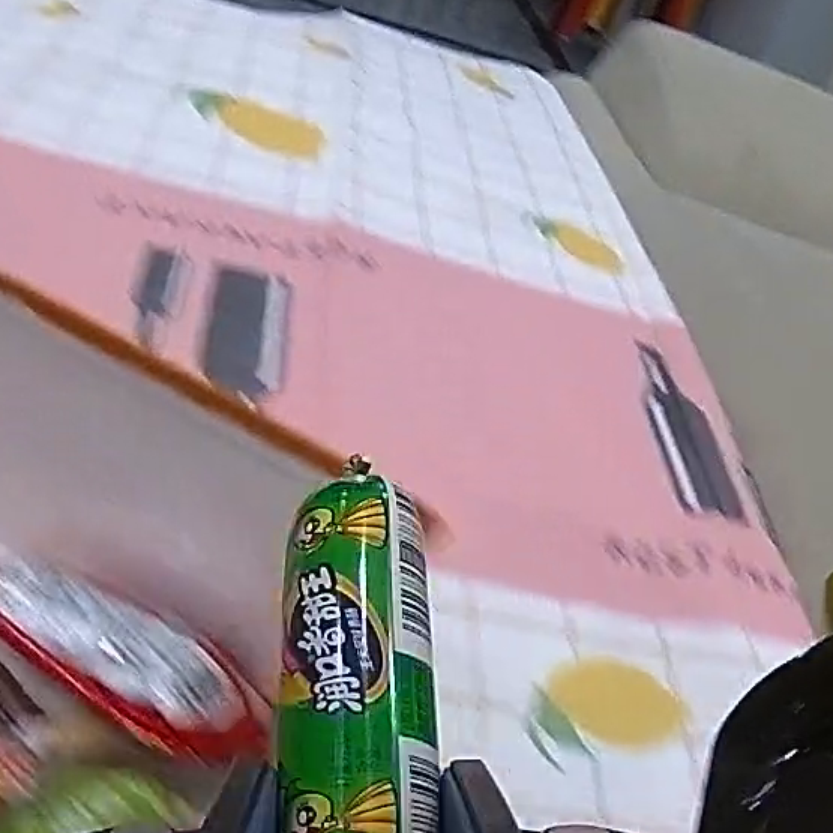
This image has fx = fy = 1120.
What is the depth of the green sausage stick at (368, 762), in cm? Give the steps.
Physical span ≈ 2.2 cm
Edge pixels: (276, 764), (440, 762)
Apparent span = sqrt((440 - 276)^2 + (764 - 762)^2) = 164 px
Distance = focal length * physical span / apparent span = 1120 * 2.2 / 164 = 15.0 cm
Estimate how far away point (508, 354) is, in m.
0.64
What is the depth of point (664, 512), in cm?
57.4
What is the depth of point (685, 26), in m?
2.67
